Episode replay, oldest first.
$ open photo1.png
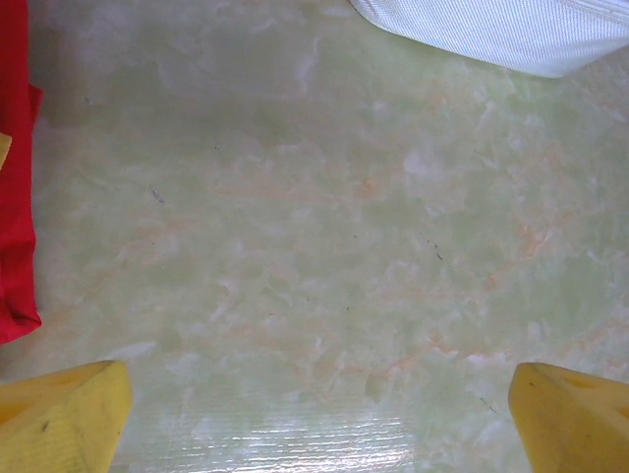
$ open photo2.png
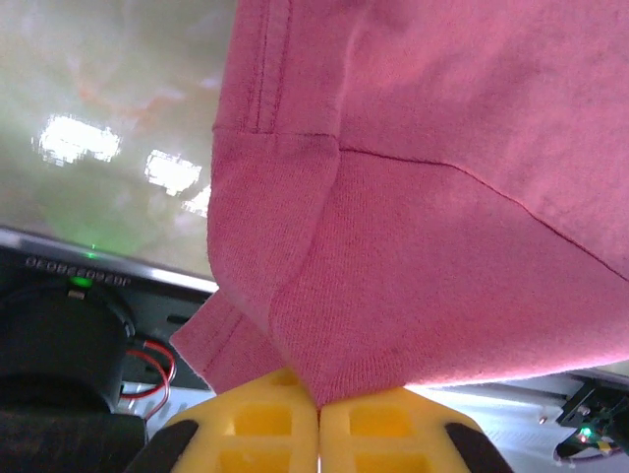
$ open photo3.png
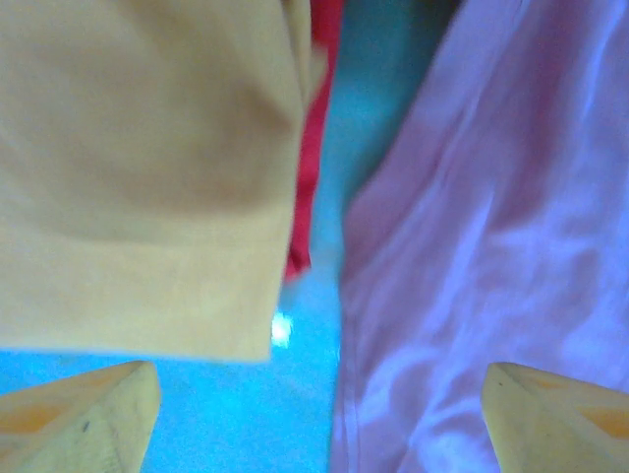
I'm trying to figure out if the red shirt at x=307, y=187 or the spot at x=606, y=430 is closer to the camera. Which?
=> The spot at x=606, y=430.
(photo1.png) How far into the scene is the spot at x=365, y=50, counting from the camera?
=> Estimated at 0.267 metres.
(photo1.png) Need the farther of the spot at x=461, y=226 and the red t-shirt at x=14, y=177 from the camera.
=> That would be the spot at x=461, y=226.
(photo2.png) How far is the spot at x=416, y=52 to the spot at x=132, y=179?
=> Looks like 0.144 metres.
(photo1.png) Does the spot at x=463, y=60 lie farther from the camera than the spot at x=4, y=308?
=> yes
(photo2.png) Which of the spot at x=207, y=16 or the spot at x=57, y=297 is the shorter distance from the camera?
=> I'd say the spot at x=207, y=16.
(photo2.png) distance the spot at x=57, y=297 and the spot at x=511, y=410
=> Somewhere around 0.429 metres.
